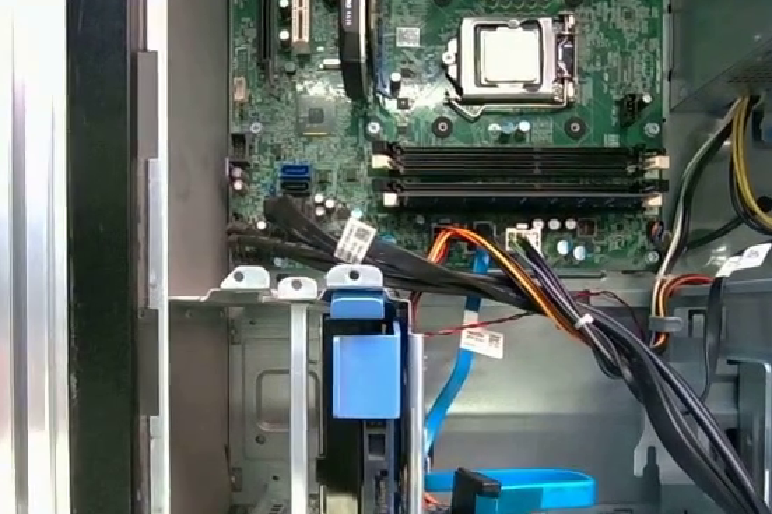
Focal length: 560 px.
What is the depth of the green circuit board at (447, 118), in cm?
31.7
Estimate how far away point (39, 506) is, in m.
0.339
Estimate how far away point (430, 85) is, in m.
0.312
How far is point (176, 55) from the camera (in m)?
0.240
